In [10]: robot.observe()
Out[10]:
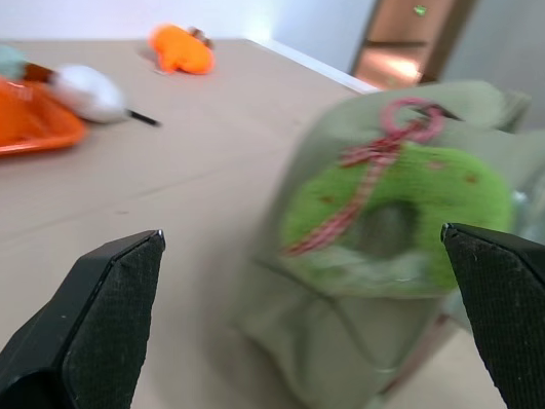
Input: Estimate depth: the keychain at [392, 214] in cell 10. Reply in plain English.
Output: Around 14.5 centimetres.
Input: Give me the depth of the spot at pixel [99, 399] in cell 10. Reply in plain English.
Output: Its depth is about 6.4 centimetres.
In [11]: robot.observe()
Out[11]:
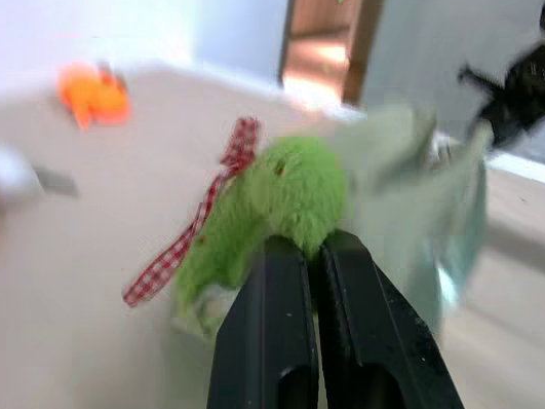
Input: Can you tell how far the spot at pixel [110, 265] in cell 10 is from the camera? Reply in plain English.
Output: About 7.5 centimetres.
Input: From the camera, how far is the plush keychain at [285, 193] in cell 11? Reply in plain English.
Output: It's roughly 9.2 centimetres from the lens.
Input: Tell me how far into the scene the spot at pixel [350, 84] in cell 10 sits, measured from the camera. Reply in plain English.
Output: It's about 79.6 centimetres away.
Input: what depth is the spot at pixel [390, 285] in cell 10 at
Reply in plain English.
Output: Roughly 13.8 centimetres.
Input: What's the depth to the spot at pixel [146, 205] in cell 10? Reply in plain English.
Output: About 32.2 centimetres from the camera.
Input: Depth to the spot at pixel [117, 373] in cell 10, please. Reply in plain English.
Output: Approximately 7.1 centimetres.
